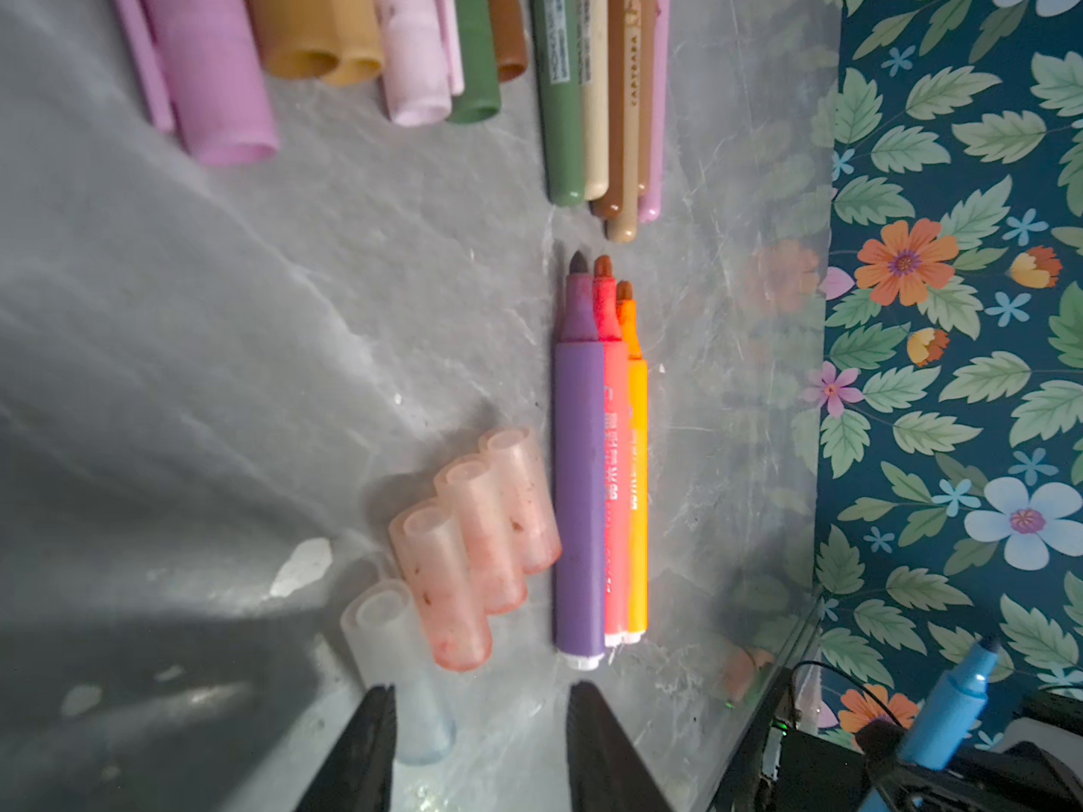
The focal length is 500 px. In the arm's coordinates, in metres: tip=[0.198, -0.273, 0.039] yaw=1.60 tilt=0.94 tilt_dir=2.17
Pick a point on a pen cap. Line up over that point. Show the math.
Pen cap: pixel (383, 635)
Going straight down, the gripper lands at: (418, 686)
Offset right in the image ≈ -0.008 m
Offset up in the image ≈ 0.011 m
Image right, in the arm's axes = (cos(yaw), sin(yaw)) = (cos(1.60), sin(1.60)) = (-0.029, 1.000)
Image up, in the arm's axes = (-sin(yaw), cos(yaw)) = (-1.000, -0.029)
Move = offset right × image right + offset up × image up = -0.008 × (-0.029, 1.000) + 0.011 × (-1.000, -0.029) = (-0.011, -0.008) m
Goal = tip + move = (0.198, -0.273) + (-0.011, -0.008) = (0.187, -0.281) m
Distance to move = √((-0.011)² + (-0.008)²) = 0.014 m
Lined up before the move (within 0.02 m)? 0.014 < 0.02, so yes
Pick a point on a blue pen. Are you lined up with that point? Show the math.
Blue pen: pixel (955, 704)
Going straight down, the gripper lands at: (418, 686)
Offset right in the image ≈ 0.216 m
Offset up in the image ≈ -0.060 m
Image right, in the arm's axes = (cos(yaw), sin(yaw)) = (cos(1.60), sin(1.60)) = (-0.029, 1.000)
Image up, in the arm's axes = (-sin(yaw), cos(yaw)) = (-1.000, -0.029)
Move = offset right × image right + offset up × image up = 0.216 × (-0.029, 1.000) + (-0.060) × (-1.000, -0.029) = (0.054, 0.218) m
Goal = tip + move = (0.198, -0.273) + (0.054, 0.218) = (0.252, -0.055) m
Distance to move = √(0.054² + 0.218²) = 0.225 m
Lined up (within 0.02 m)? 0.225 ≥ 0.02, so no
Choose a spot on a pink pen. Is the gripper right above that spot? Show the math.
Pink pen: pixel (184, 15)
Going straight down, the gripper lands at: (418, 686)
Offset right in the image ≈ -0.044 m
Offset up in the image ≈ 0.104 m
Image right, in the arm's axes = (cos(yaw), sin(yaw)) = (cos(1.60), sin(1.60)) = (-0.029, 1.000)
Image up, in the arm's axes = (-sin(yaw), cos(yaw)) = (-1.000, -0.029)
Move = offset right × image right + offset up × image up = -0.044 × (-0.029, 1.000) + 0.104 × (-1.000, -0.029) = (-0.103, -0.047) m
Goal = tip + move = (0.198, -0.273) + (-0.103, -0.047) = (0.095, -0.320) m
Distance to move = √((-0.103)² + (-0.047)²) = 0.113 m
Lined up (within 0.02 m)? 0.113 ≥ 0.02, so no
